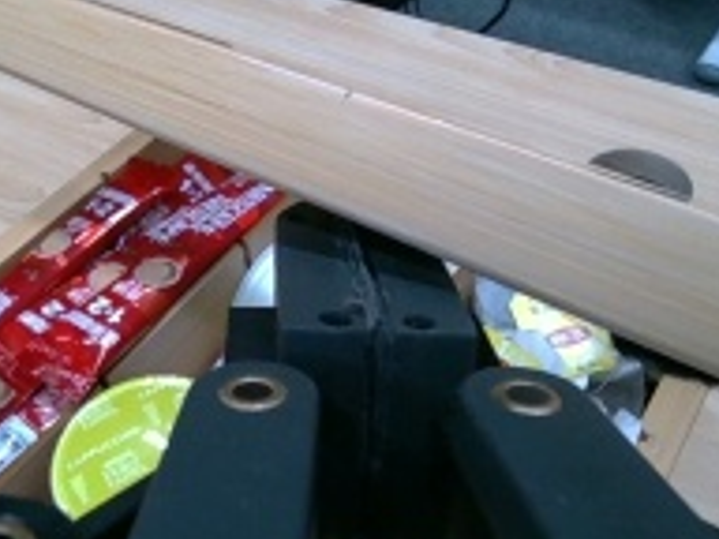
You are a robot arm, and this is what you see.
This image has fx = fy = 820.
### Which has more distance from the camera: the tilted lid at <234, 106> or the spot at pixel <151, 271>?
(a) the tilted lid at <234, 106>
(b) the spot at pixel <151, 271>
b

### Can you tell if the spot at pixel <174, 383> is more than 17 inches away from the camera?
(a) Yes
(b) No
b

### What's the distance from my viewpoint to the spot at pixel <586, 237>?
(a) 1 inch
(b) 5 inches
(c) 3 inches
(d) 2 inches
c

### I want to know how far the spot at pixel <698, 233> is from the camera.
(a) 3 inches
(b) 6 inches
a

